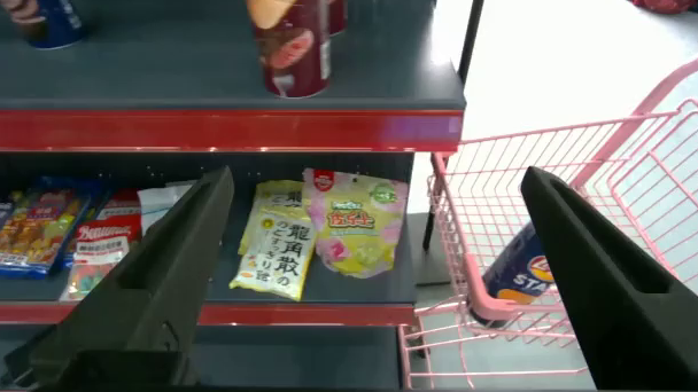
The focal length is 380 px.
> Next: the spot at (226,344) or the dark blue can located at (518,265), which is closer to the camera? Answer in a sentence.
Between the dark blue can located at (518,265) and the spot at (226,344), the nearer to the camera turns out to be the dark blue can located at (518,265).
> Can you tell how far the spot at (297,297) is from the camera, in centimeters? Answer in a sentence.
From the lens, the spot at (297,297) is about 66.8 cm away.
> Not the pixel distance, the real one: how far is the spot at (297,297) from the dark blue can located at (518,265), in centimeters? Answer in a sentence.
A string stretched from the spot at (297,297) to the dark blue can located at (518,265) would measure 37.7 cm.
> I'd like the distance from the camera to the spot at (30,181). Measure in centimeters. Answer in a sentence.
The estimated depth of the spot at (30,181) from the camera is 85.4 cm.
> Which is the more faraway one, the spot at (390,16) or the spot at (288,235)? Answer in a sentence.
In terms of distance to the camera, between the spot at (390,16) and the spot at (288,235) the larger belongs to the spot at (288,235).
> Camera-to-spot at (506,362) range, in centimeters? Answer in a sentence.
The camera sees the spot at (506,362) at a depth of 106.2 cm.
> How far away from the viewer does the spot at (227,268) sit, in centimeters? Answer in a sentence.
From where the picture was taken, the spot at (227,268) is about 71.6 cm away.
